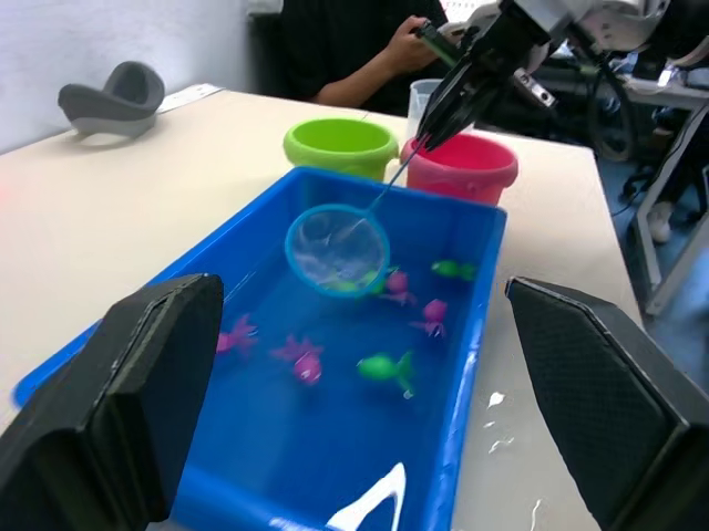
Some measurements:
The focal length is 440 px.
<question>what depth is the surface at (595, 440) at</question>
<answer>about 0.067 m</answer>
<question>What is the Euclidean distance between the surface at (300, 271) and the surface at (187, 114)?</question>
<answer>about 0.573 m</answer>
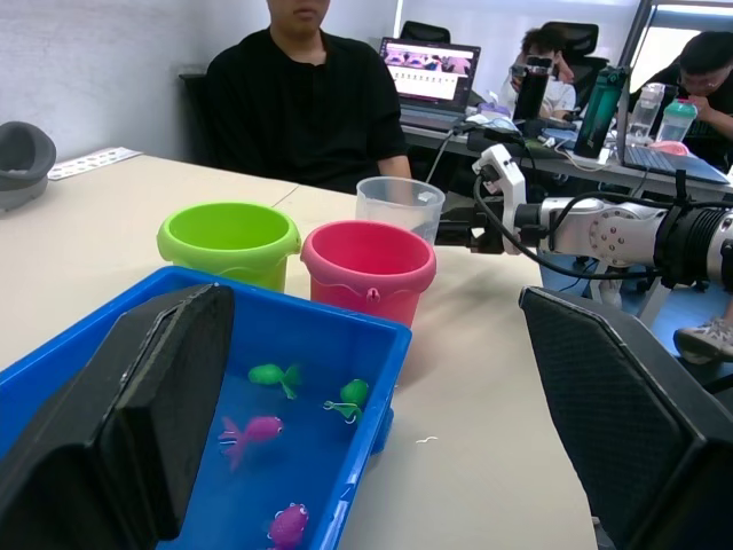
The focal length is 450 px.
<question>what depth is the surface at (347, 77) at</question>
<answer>about 1.027 m</answer>
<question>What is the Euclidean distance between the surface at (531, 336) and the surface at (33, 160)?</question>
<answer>about 0.731 m</answer>
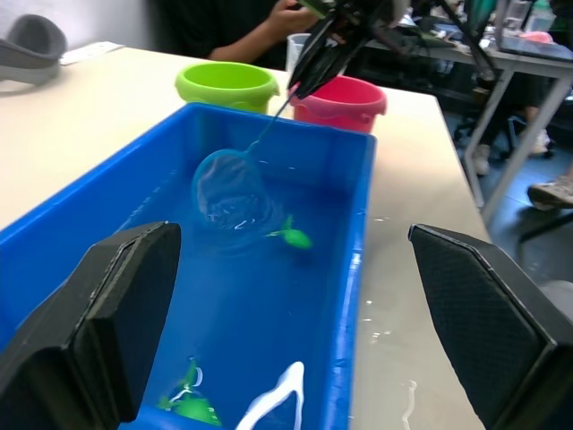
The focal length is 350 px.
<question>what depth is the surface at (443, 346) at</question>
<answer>about 0.081 m</answer>
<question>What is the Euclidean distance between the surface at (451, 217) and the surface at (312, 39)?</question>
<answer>about 0.239 m</answer>
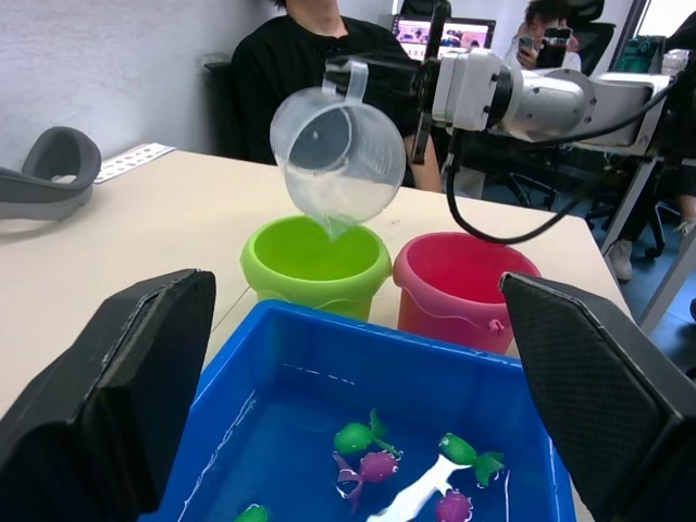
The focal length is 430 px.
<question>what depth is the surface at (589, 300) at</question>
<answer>about 0.075 m</answer>
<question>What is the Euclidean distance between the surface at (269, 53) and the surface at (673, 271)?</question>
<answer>about 1.222 m</answer>
